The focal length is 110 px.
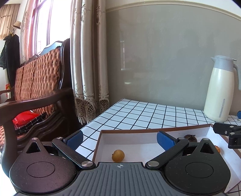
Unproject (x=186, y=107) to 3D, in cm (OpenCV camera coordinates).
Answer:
(34.3, 1.9, 51.2)

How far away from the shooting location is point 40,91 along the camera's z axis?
2.343 feet

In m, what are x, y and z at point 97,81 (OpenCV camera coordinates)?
(-0.124, -0.124, 0.597)

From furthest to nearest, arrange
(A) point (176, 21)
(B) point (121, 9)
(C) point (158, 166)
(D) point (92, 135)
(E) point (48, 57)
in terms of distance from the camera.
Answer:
1. (E) point (48, 57)
2. (B) point (121, 9)
3. (A) point (176, 21)
4. (D) point (92, 135)
5. (C) point (158, 166)

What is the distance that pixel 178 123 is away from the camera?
0.372 m

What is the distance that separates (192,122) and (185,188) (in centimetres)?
41.1

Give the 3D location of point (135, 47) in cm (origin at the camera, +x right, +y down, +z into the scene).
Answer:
(7.9, -30.0, 53.8)

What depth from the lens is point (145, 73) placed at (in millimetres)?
560

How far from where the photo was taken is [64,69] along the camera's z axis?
2.007 ft

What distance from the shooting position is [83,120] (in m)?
0.639

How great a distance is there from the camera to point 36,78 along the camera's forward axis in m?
0.779

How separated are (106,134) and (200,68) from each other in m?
0.513

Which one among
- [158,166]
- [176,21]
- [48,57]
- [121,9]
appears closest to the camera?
[158,166]

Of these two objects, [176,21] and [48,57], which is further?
[48,57]

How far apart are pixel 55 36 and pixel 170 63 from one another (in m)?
1.192

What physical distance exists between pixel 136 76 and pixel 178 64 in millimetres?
232

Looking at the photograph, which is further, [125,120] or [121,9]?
[121,9]

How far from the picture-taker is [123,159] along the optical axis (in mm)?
232

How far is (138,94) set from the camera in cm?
61.2

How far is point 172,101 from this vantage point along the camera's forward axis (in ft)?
1.767

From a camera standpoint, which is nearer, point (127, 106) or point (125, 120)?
point (125, 120)

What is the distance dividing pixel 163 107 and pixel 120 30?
47.6 centimetres

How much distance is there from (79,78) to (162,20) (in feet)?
1.759
